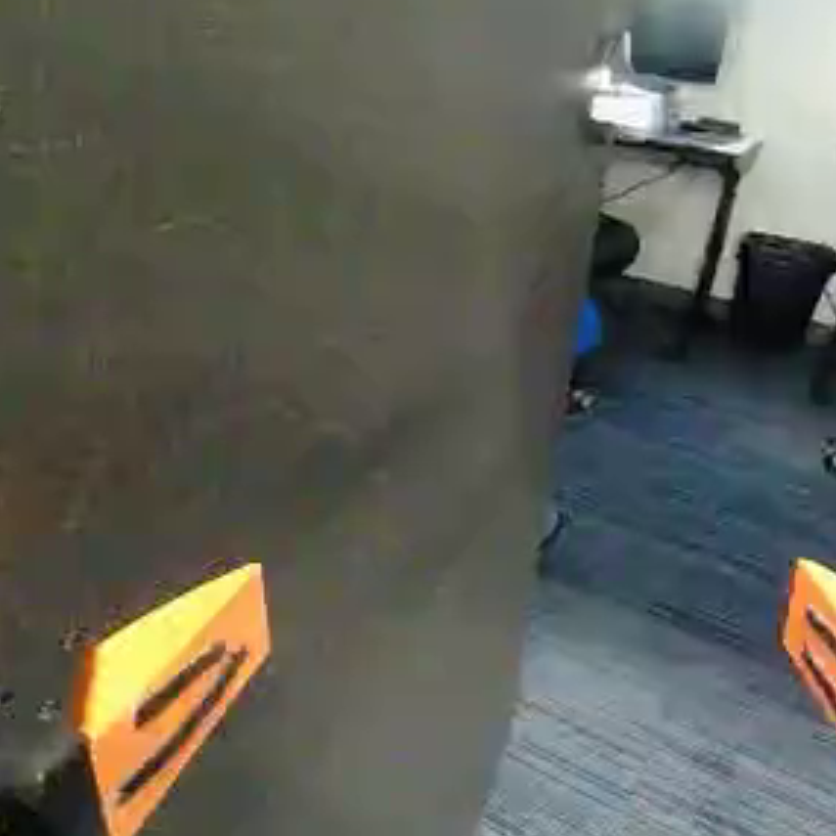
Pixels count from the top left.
the black bin est. width	30 centimetres
the dark monitor seen at column 682, row 19 distance to camera	254 centimetres
true length of the black bin	43 centimetres
real distance the black bin seen at column 787, row 274 to the dark monitor seen at column 682, row 19	101 centimetres
